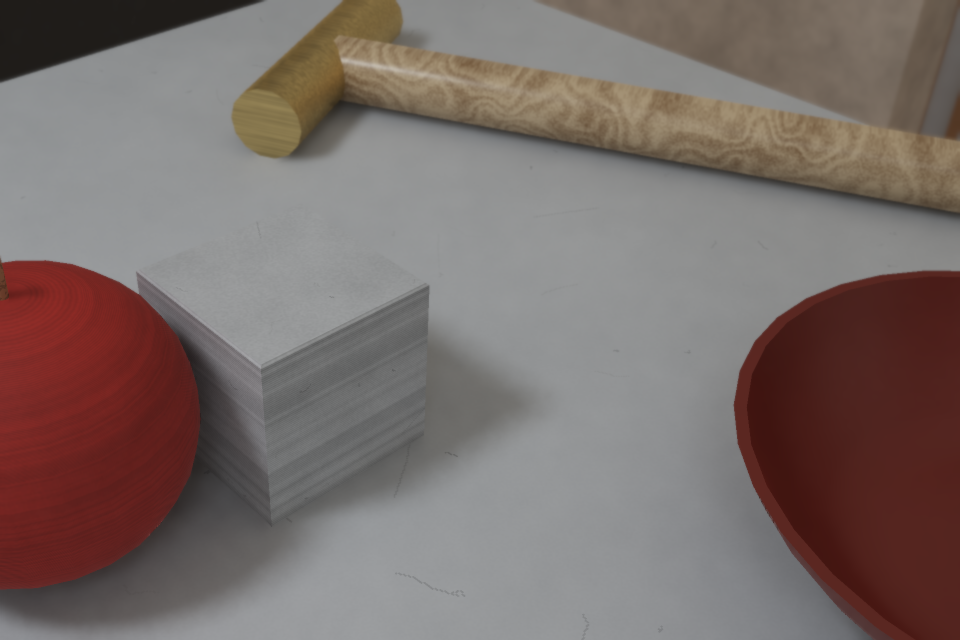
- range to the point at (78, 603): 0.258 m
- distance from camera to the point at (328, 473): 0.285 m
- deeper object, the point at (358, 87) vs the point at (208, 427): the point at (358, 87)
- d(the point at (78, 603), the point at (328, 473)): 0.063 m
- the point at (475, 88) observed depth: 0.436 m
- measured distance the point at (208, 427) to the point at (358, 87): 0.202 m
- the point at (247, 151) depth estimate: 0.428 m
- the point at (560, 129) depth value: 0.434 m
